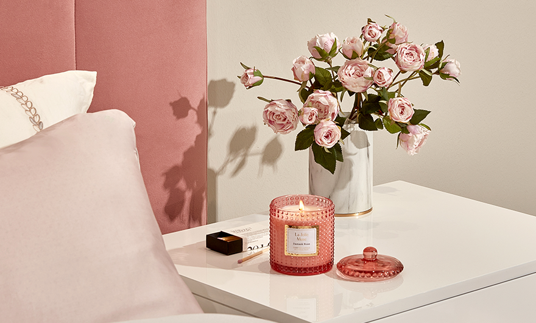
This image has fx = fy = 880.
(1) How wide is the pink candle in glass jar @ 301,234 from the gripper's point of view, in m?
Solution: Roughly 0.09 m.
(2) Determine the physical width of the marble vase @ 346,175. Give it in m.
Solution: Roughly 0.10 m.
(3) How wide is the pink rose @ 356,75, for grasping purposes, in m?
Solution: Roughly 0.05 m.
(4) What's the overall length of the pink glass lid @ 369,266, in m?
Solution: Roughly 0.09 m.
